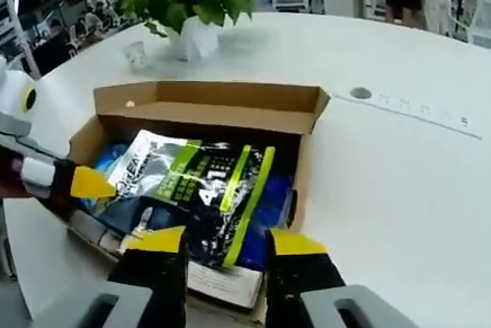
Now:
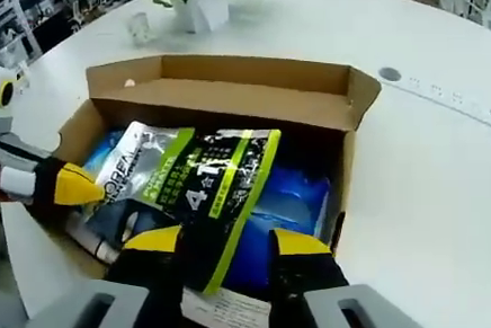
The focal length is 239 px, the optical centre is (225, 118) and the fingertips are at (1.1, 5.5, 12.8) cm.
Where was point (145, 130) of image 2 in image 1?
[154, 138]
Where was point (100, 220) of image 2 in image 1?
[112, 214]
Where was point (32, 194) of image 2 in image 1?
[50, 185]
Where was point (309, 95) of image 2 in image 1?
[283, 112]
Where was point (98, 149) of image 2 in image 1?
[102, 159]
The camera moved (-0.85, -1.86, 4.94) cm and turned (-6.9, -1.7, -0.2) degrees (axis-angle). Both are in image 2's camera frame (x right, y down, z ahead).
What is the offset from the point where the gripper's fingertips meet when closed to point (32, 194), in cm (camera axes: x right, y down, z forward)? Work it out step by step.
Same point in image 1: (50, 185)
Lens distortion: too large to triangulate
Estimated depth ≈ 13.6 cm
Right of the camera ≈ -15.4 cm
Down from the camera ≈ 6.0 cm
From the fingertips = (right, down, depth) - fingertips = (-15.4, 6.0, 13.6) - (1.1, 5.5, 12.8) = (-16.5, 0.5, 0.8) cm
Is that point where the fingertips would close? no
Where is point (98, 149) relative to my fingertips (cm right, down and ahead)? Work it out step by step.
Same point in image 1: (102, 159)
Lens distortion: too large to triangulate
Estimated depth ≈ 27.7 cm
Right of the camera ≈ -16.5 cm
Down from the camera ≈ 4.0 cm
From the fingertips = (right, down, depth) - fingertips = (-16.5, 4.0, 27.7) - (1.1, 5.5, 12.8) = (-17.6, -1.5, 14.9) cm
Is that point where the fingertips would close? no
